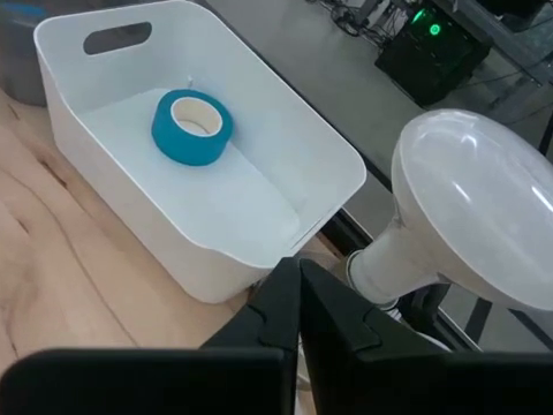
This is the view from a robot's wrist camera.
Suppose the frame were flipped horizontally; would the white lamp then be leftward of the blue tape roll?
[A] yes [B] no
[A] yes
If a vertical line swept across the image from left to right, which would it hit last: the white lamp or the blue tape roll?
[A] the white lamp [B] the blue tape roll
[A] the white lamp
